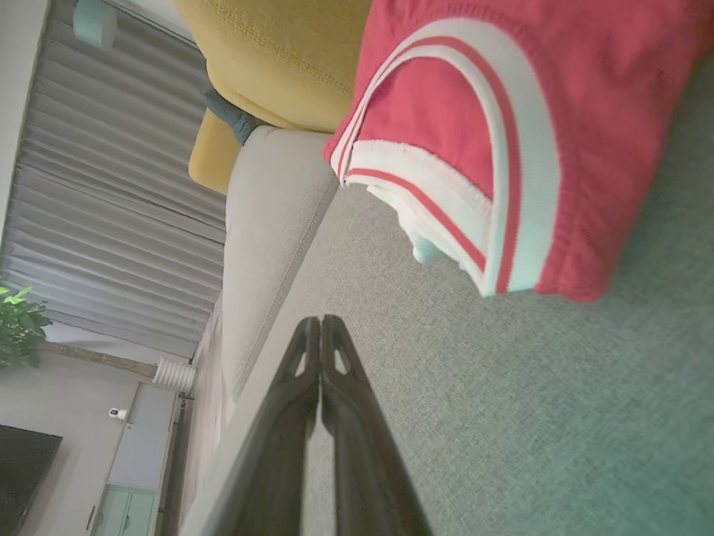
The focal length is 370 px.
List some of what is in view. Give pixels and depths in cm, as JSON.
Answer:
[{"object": "jersey", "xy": [511, 142], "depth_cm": 12.4}]

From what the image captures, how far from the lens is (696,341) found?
106 mm

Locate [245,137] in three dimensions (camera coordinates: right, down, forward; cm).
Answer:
(-66.7, -78.1, 222.0)

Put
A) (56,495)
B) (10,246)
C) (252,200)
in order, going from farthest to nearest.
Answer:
(10,246)
(56,495)
(252,200)

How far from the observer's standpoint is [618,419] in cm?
11.3

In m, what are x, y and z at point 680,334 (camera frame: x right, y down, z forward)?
(0.090, 0.019, 0.109)

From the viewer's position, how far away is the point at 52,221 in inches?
123.86

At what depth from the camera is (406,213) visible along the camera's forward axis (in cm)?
17.1

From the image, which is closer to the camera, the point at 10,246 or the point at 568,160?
the point at 568,160

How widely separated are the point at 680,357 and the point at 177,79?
12.439 feet

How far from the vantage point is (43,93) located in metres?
2.841

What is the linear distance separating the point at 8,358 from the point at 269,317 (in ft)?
11.193

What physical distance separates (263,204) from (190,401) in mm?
2830

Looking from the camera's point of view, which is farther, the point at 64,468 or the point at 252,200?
the point at 64,468

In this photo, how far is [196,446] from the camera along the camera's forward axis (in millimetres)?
2302

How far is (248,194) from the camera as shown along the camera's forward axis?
1.211 metres

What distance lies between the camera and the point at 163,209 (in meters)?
3.413

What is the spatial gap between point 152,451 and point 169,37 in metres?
3.251
